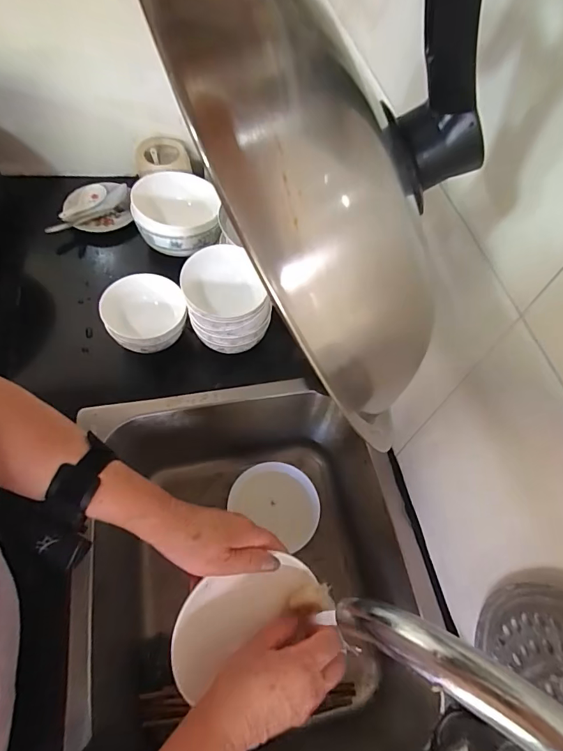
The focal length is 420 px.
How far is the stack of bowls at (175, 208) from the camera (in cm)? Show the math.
Edge pixels: (130, 208), (220, 208)
Actual size ≈ 14.7 cm
Size in pixels = 220 − 130 = 90 px
Depth = focal length × actual size ÷ size in pixels = 420 × 14.7 ÷ 90 = 68.6 cm
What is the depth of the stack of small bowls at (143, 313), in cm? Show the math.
Edge pixels: (98, 312), (187, 312)
Actual size ≈ 12.6 cm
Size in pixels = 187 − 98 = 89 px
Depth = focal length × actual size ÷ size in pixels = 420 × 12.6 ÷ 89 = 59.5 cm
